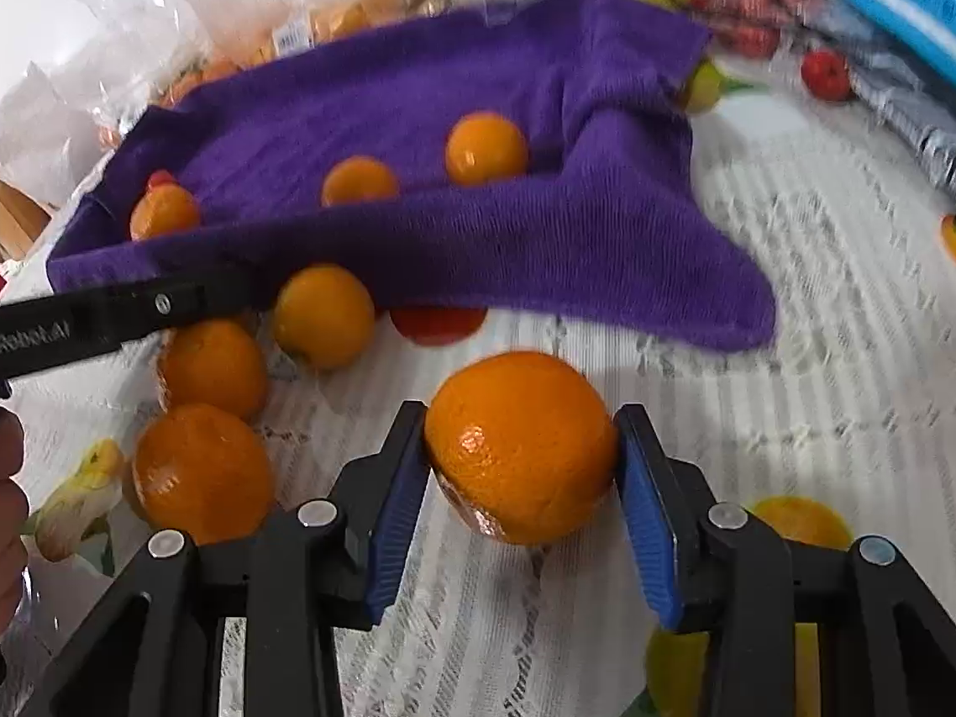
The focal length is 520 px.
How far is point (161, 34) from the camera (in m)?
0.301
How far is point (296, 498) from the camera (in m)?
0.135
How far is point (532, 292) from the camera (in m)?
0.159
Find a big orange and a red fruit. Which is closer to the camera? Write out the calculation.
Big orange: pixel (522, 440), depth ~ 9.9 cm
Red fruit: pixel (822, 69), depth ~ 20.7 cm
Comparison: 9.9 < 20.7
Closer: big orange
